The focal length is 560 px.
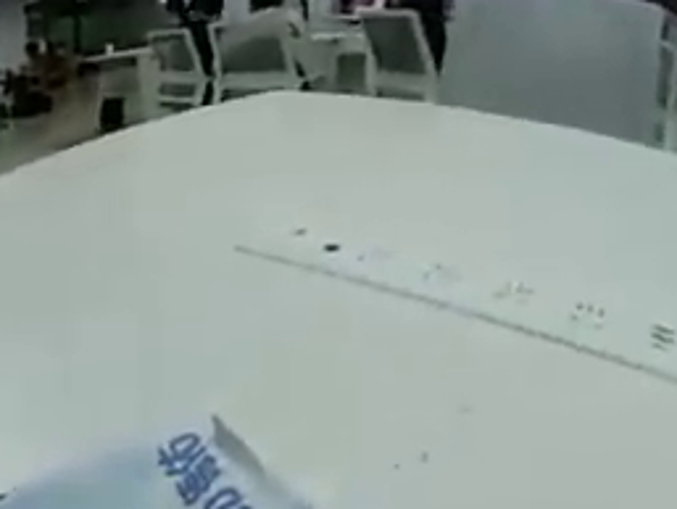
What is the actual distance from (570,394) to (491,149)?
0.441 meters

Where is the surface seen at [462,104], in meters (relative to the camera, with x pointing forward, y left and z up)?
(1.200, -0.274, 0.342)

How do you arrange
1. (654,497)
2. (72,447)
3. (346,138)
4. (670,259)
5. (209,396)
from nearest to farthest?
1. (654,497)
2. (72,447)
3. (209,396)
4. (670,259)
5. (346,138)

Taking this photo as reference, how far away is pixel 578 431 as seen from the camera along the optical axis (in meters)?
0.200

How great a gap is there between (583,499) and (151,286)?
253 mm

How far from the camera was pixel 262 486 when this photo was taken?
14.8 centimetres

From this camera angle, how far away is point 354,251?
13.75 inches

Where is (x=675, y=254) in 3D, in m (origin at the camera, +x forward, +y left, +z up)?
(0.366, -0.252, 0.012)

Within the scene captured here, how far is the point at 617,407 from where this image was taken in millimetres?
212

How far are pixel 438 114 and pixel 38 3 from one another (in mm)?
4893

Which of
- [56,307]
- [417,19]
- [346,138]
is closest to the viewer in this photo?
[56,307]

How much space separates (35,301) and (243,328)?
142mm

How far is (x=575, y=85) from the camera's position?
104.4 centimetres

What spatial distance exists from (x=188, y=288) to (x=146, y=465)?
0.156 m

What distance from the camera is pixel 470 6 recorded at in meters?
1.137

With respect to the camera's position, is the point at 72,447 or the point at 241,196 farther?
the point at 241,196

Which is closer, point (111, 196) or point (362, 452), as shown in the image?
point (362, 452)

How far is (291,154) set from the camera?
57.8 cm

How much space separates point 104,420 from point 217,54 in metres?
2.891

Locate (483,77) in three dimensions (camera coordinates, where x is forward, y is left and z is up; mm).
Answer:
(1159, -314, 396)

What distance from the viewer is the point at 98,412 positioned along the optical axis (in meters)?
0.212

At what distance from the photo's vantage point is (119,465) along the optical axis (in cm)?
16.3
